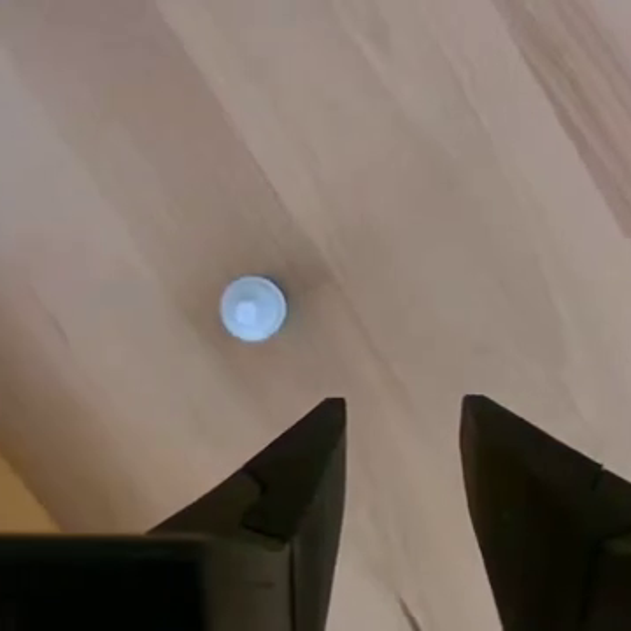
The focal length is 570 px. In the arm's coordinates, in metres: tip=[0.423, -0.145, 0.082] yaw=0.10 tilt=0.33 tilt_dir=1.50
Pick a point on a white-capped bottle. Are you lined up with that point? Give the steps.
White-capped bottle: at (251, 307)
Spot straight below the gripper: (374, 372)
Error right in the picture ≈ -0.036 m
Error up in the picture ≈ 0.023 m
Picture right, in the arm's axes = (cos(yaw), sin(yaw)) = (cos(0.10), sin(0.10)) = (0.995, 0.100)
Picture up, in the arm's axes = (-sin(yaw), cos(yaw)) = (-0.100, 0.995)
Move = error right · picture right + error up · picture up = -0.036 · (0.995, 0.100) + 0.023 · (-0.100, 0.995) = (-0.038, 0.019) m
Goal = tip + move = (0.423, -0.145) + (-0.038, 0.019) = (0.385, -0.126) m
Distance to move = √((-0.038)² + 0.019²) = 0.042 m
Lined up (within 0.02 m)? 0.042 ≥ 0.02, so no
